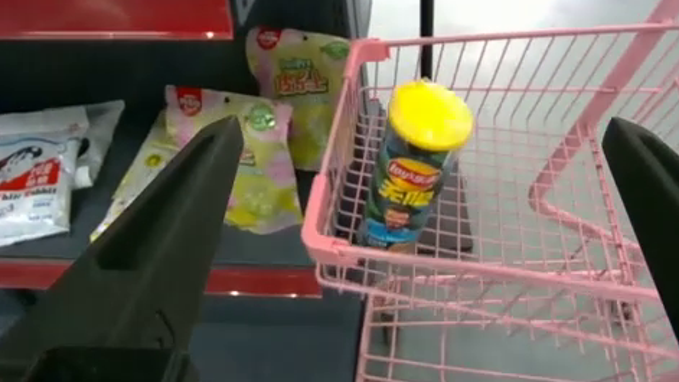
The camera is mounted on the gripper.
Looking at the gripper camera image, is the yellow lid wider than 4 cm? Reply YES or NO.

YES

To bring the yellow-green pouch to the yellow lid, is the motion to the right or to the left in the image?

right

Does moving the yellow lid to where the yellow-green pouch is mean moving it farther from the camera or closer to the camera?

farther

